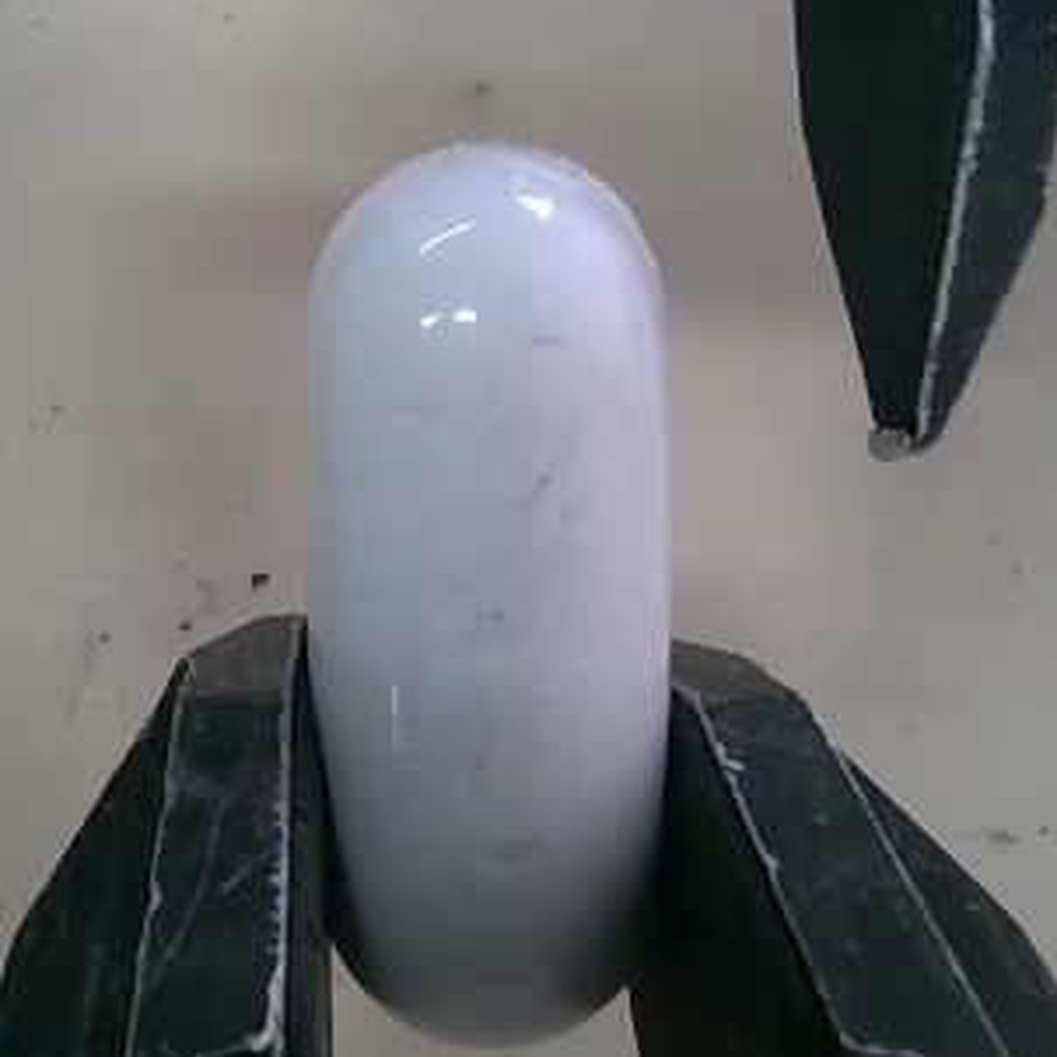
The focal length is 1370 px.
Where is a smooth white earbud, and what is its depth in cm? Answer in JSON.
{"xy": [484, 299], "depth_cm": 7.2}
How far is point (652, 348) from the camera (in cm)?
7.7
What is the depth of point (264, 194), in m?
0.162
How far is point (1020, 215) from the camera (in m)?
0.090
